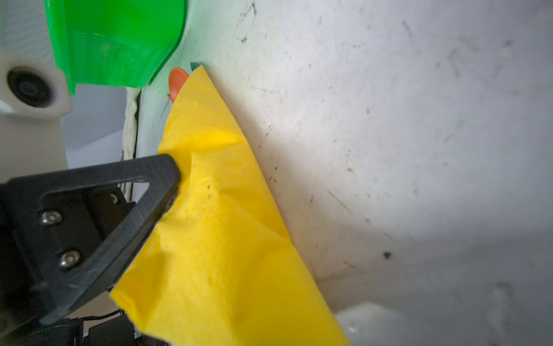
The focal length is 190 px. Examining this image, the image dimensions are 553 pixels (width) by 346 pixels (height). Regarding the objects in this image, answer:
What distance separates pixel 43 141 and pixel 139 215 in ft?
0.31

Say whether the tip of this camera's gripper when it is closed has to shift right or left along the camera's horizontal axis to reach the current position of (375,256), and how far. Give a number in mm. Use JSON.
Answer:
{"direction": "right", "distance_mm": 37}

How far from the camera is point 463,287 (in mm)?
53

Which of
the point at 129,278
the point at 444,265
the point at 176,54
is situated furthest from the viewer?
the point at 176,54

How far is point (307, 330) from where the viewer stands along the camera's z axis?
60 mm

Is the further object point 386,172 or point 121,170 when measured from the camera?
point 121,170

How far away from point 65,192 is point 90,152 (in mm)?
564

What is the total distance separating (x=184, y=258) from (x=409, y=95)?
9.8cm

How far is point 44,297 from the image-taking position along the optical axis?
0.09 metres

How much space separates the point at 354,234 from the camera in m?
0.07

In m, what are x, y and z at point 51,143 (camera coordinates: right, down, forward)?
(-0.146, -0.015, 0.128)

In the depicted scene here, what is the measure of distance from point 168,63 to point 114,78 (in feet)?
0.28

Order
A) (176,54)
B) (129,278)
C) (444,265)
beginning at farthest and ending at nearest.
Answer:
1. (176,54)
2. (129,278)
3. (444,265)

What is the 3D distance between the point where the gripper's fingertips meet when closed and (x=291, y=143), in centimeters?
6.2

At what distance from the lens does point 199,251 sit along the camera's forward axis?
7.5 centimetres

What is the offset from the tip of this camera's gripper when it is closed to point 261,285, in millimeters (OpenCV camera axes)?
(-3, -11, -25)

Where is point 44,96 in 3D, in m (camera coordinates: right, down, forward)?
(-0.142, -0.041, 0.120)

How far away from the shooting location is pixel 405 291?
0.204 ft

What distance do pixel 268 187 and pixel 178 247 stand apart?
5.0 centimetres

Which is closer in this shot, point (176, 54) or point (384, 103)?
point (384, 103)

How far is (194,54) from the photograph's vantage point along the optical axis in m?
0.19

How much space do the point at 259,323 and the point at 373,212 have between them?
0.05 meters

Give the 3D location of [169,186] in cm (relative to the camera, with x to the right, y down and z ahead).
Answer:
(-5.1, 0.9, 9.6)

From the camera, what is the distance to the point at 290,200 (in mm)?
97

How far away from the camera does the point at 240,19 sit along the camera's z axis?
0.431 ft

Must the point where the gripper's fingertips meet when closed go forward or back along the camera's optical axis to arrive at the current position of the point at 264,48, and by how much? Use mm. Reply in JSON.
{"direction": "forward", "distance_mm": 18}
